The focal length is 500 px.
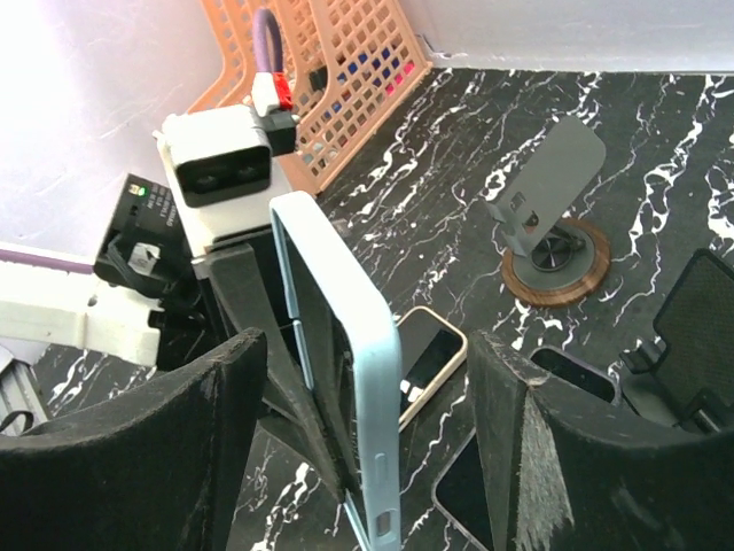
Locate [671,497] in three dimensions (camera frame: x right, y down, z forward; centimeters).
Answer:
(3.1, 2.2, 4.8)

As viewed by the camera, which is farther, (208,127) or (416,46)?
(416,46)

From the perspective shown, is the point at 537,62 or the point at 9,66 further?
the point at 9,66

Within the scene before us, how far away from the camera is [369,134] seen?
70.0 centimetres

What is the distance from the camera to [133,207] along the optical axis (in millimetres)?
287

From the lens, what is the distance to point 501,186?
0.522 meters

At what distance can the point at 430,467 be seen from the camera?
0.390 meters

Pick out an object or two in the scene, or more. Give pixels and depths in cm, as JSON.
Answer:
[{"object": "black phone stand", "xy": [724, 333], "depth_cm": 25.2}]

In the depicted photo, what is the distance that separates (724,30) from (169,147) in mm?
516

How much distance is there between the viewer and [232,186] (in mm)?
237

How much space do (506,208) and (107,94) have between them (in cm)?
69.9

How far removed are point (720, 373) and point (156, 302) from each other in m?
0.345

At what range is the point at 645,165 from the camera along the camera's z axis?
1.469ft

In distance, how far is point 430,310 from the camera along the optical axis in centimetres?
46.3

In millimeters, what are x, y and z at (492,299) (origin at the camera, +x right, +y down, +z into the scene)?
(115, 22, 450)

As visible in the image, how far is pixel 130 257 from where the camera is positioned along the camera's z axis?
0.291 m

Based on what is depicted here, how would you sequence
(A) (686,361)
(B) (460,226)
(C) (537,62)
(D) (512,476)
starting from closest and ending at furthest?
(D) (512,476)
(A) (686,361)
(B) (460,226)
(C) (537,62)

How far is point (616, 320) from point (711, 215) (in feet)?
0.393
